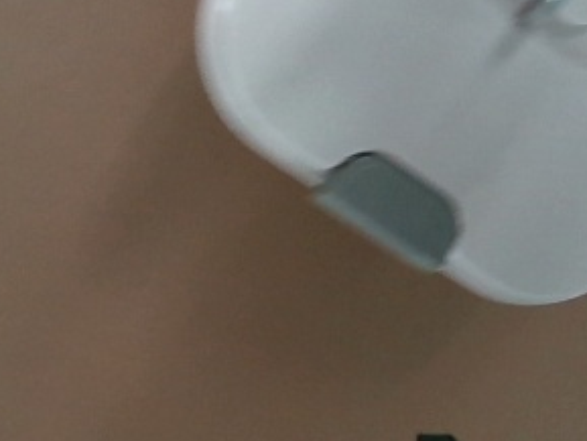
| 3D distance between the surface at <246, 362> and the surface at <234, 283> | 2.3 inches |
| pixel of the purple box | not in frame |
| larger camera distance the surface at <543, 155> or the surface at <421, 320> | the surface at <421, 320> |
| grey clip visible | yes |
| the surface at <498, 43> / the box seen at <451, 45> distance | 0.8 inches |
